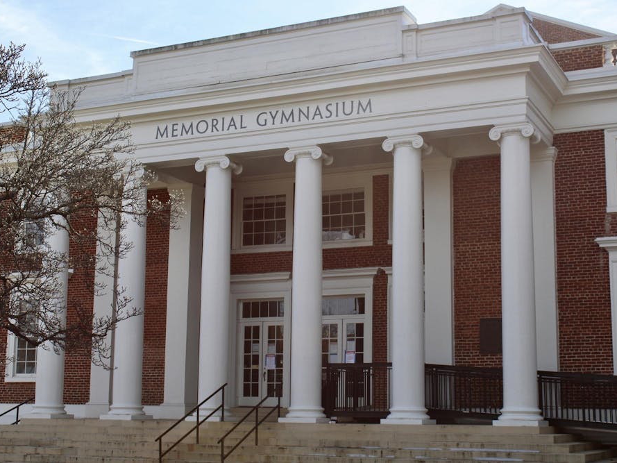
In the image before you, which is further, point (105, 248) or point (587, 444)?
point (105, 248)

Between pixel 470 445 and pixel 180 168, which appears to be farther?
pixel 180 168

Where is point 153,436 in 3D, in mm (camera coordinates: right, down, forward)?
(-3035, 4015, 18646)

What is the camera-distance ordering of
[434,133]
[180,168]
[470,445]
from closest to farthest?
1. [470,445]
2. [434,133]
3. [180,168]

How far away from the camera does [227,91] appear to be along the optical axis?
20.1 meters

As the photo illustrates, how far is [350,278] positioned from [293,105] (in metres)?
4.50

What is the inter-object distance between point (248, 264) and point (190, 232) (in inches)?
64.3

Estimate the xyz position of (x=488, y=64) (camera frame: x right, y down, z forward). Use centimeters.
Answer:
(340, -316, 1801)

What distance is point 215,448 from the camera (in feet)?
56.3

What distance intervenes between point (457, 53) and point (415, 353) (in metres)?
5.80

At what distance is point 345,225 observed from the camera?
22425 millimetres

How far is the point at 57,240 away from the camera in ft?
71.4

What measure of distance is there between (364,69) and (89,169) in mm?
7181

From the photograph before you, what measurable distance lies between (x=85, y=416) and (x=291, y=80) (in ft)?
30.9

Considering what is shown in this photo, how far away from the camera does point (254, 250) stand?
23340 mm

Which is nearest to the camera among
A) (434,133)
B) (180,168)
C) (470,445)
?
(470,445)

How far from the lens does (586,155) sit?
19581mm

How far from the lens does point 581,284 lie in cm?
1919

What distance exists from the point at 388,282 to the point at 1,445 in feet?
29.3

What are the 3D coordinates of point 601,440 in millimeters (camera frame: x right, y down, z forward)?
(5459, 3894, 17752)

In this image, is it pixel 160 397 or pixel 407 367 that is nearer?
pixel 407 367

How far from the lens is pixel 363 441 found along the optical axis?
645 inches

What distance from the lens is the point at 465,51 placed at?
18.7m
